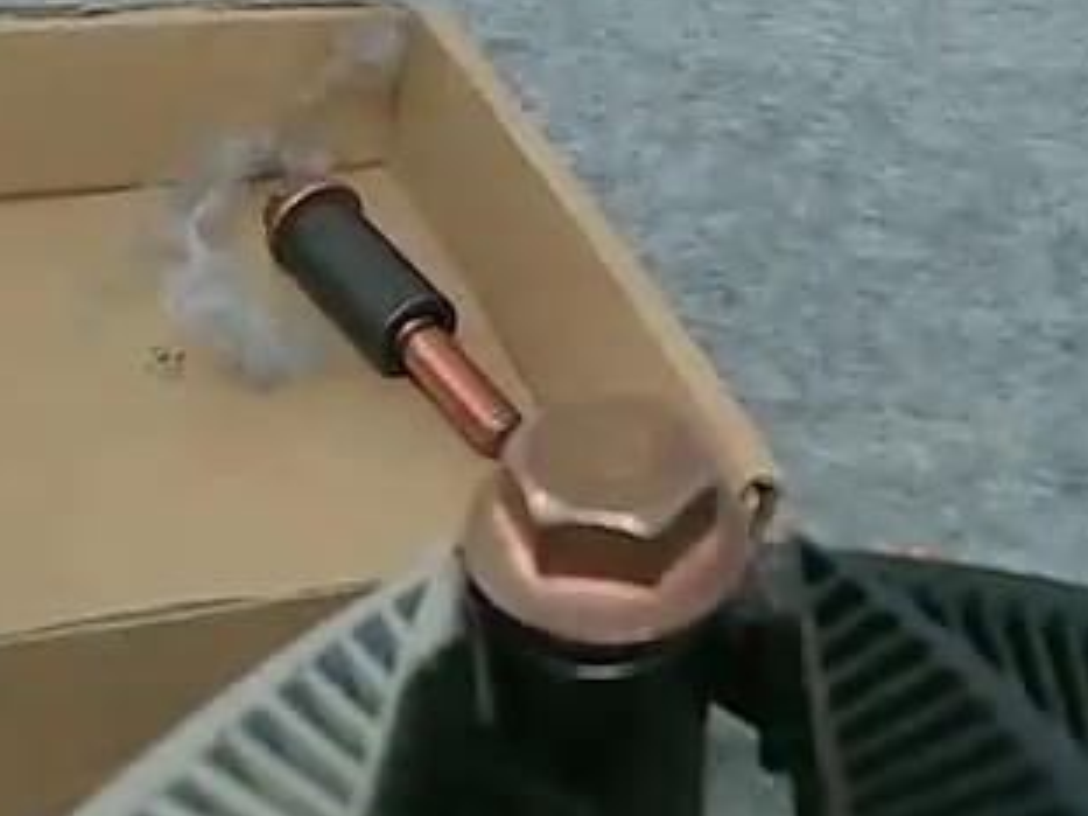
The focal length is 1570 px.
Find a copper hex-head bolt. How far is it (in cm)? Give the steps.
Position in the image: (610, 537)
Endpoints: (516, 619), (699, 436)
Apparent size = √((699 - 516)² + (619 - 436)²) = 259 px
Actual size ≈ 2.1 cm
Distance from the camera = focal length × actual size / apparent size = 1570 × 2.1 / 259 = 12.7 cm
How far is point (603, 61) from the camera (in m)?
0.432
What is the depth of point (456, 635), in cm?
11.9
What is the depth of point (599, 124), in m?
0.409
